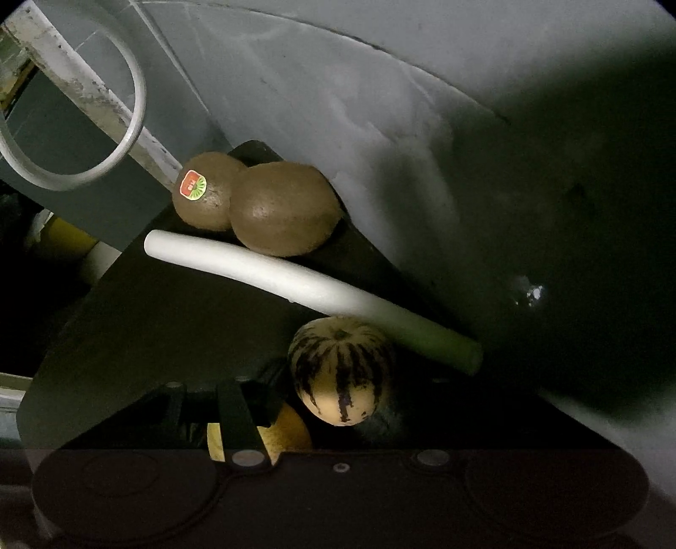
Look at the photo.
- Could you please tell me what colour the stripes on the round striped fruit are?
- Black or very dark
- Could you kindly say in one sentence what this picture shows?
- It shows a dimly lit dark surface holding some fruit and a long white stalk, seen from above a dark gripper.
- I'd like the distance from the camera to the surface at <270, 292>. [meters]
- about 0.203 m
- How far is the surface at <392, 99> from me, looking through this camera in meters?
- about 0.070 m
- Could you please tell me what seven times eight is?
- Seven times eight is fifty-six.
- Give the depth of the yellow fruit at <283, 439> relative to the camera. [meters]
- about 0.122 m
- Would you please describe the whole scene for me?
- Two brown kiwis, one with a sticker, rest on a dark surface beside a long white stalk that turns green at one end. A pale yellow fruit with dark stripes sits nearby, and another yellow item is partly hidden behind the dark gripper at the bottom. A grey wall stands to the right, and a white ring is visible at the upper left.
